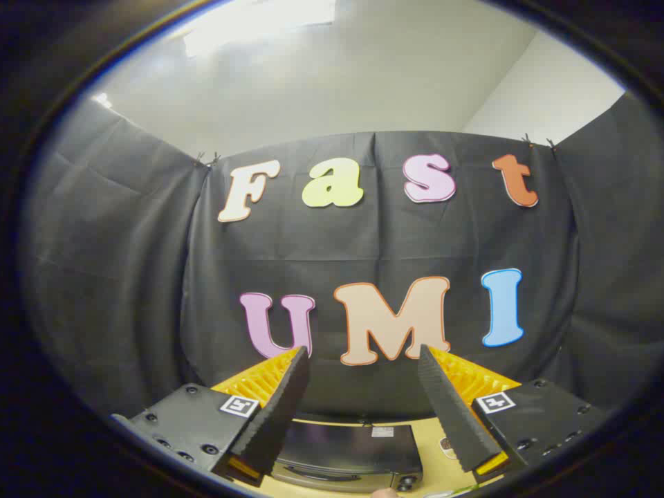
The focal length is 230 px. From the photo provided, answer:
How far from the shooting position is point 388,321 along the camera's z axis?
0.67 m

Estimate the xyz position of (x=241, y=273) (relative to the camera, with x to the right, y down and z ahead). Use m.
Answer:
(-0.352, 0.103, 0.819)

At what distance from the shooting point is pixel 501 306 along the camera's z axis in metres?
0.59

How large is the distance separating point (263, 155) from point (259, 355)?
0.99m

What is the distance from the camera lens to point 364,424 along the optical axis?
56.6 centimetres

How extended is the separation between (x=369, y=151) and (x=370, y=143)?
0.189 ft

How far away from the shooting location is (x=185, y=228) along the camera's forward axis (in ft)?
2.98

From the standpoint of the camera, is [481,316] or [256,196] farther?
[256,196]

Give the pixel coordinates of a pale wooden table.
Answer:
(436, 453)

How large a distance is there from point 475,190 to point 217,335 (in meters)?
1.20

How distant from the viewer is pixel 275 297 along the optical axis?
76.7 centimetres

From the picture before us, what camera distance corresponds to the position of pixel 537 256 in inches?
23.35

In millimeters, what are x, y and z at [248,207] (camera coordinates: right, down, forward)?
(-355, -198, 901)

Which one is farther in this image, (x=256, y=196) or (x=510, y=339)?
(x=256, y=196)

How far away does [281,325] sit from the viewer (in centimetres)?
74.1

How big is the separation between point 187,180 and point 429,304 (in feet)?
4.17

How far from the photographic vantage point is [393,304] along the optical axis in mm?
684
